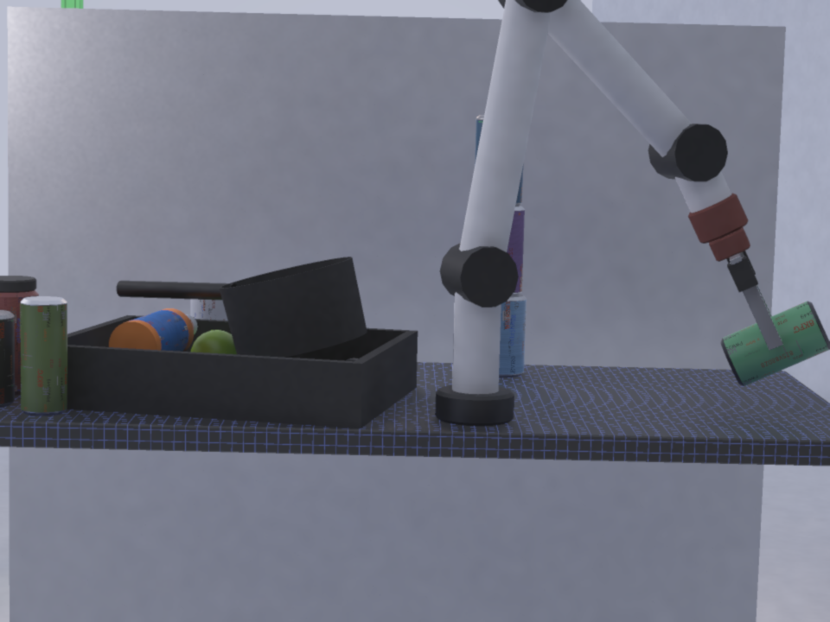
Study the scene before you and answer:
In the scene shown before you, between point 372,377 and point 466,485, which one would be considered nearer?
point 372,377

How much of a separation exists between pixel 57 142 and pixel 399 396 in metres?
0.769

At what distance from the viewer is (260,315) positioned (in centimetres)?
211.6

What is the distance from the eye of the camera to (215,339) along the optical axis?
224.7 cm

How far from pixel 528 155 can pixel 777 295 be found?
408.0cm

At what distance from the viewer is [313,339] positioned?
2115mm

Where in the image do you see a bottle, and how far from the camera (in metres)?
(156, 332), 2.086 metres

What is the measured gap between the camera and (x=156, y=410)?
204.9cm

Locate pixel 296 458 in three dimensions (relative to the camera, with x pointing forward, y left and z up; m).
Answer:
(2.695, 0.182, -0.226)

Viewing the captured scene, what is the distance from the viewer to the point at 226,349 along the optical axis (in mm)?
2244

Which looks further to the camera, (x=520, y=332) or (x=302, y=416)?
(x=520, y=332)

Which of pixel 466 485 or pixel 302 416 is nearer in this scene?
pixel 302 416

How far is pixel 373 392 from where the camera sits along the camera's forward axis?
2054 mm

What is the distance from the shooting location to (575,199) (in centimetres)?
264.9

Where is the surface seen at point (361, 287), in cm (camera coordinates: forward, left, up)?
(266.3, 8.1, 3.6)

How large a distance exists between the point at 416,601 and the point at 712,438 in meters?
0.857

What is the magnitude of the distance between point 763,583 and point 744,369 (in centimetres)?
181.1

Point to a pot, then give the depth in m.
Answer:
[277, 306], 2.108 m

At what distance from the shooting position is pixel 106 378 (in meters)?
2.058
